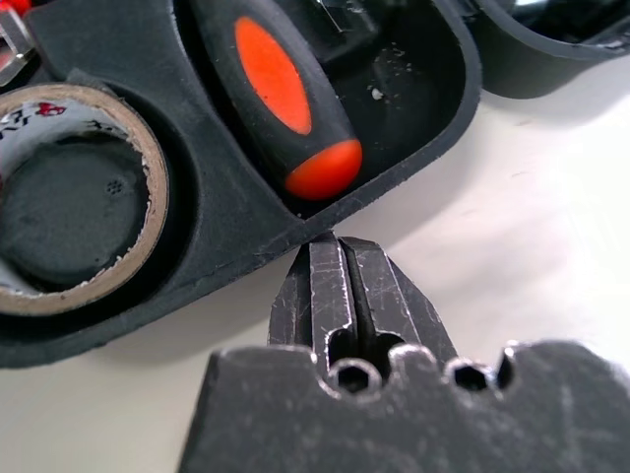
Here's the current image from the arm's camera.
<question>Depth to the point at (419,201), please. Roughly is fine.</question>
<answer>Approx. 0.12m</answer>
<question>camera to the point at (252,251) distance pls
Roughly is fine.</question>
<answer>Approx. 0.09m</answer>
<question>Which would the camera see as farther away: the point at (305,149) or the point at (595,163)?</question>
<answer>The point at (595,163)</answer>
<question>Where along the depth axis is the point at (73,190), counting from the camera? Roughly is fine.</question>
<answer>Approx. 0.10m</answer>
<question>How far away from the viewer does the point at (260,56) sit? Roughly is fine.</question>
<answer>Approx. 0.10m</answer>
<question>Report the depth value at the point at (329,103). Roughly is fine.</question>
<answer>Approx. 0.10m</answer>
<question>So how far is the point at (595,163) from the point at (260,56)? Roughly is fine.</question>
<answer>Approx. 0.11m</answer>
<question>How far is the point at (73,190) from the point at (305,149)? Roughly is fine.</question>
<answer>Approx. 0.06m</answer>
